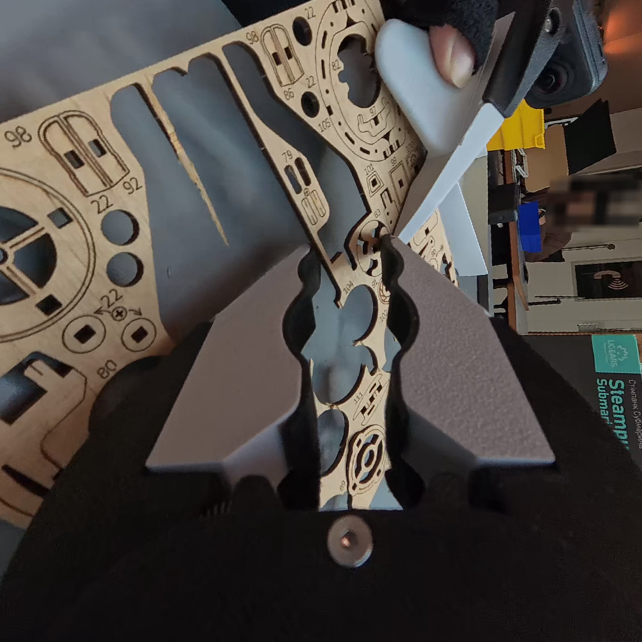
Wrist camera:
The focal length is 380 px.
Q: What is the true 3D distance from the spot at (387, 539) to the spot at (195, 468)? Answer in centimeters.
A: 3.3 centimeters.
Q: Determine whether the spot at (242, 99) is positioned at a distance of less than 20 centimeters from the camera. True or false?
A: True.
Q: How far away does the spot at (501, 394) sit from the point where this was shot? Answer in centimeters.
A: 7.4 centimeters.
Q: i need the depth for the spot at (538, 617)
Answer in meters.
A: 0.046 meters.
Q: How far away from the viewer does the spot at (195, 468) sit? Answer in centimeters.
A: 6.9 centimeters.
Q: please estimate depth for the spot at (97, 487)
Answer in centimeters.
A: 6.8 centimeters.
